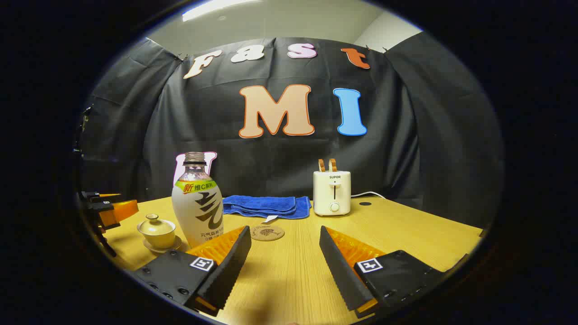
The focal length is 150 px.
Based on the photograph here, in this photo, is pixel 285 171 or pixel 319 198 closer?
pixel 319 198

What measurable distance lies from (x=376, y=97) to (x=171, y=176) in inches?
52.29

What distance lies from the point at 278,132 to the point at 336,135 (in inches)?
11.84

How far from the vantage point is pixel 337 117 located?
0.694m

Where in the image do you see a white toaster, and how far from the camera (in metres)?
[331, 191], 0.444 metres

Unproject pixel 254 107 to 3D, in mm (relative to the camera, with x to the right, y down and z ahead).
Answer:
(-191, -363, 715)

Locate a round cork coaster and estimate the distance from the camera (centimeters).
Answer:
(267, 233), 35.7 centimeters

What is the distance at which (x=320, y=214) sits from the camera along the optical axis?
46.2 centimetres

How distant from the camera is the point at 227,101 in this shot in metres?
0.689

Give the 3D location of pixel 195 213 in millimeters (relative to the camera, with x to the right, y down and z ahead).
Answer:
(-105, 61, 130)

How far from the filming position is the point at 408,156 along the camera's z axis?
638 mm

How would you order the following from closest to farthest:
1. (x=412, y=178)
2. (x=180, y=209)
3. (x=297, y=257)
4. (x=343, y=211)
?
(x=180, y=209)
(x=297, y=257)
(x=343, y=211)
(x=412, y=178)

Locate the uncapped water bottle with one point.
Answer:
[198,201]

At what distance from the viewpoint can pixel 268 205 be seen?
1.903ft

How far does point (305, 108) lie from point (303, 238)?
673 millimetres

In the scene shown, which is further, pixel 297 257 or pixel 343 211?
pixel 343 211

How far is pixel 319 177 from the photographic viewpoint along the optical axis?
0.470 meters

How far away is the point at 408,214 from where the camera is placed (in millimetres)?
352

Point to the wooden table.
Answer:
(406, 235)

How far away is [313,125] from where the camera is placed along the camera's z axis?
2.332ft

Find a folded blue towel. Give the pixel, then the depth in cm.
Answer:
(266, 205), 57.5 cm

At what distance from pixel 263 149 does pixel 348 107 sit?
0.523 meters

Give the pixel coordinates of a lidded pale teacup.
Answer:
(156, 231)
